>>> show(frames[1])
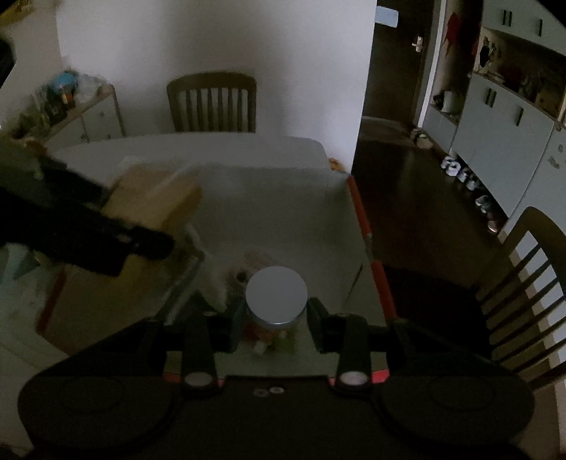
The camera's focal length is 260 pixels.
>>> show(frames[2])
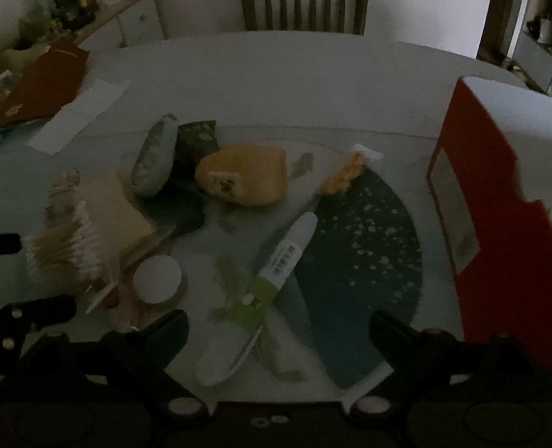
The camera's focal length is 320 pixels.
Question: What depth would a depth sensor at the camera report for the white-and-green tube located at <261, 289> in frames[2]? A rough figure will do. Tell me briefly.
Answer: 8 inches or so.

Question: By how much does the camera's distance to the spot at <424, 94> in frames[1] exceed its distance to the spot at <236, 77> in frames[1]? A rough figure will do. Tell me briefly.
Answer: 47 inches.

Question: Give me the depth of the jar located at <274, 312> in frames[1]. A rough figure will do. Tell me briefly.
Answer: Estimated at 6 inches.

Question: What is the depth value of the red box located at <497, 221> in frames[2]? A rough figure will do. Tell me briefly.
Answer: About 6 inches from the camera.

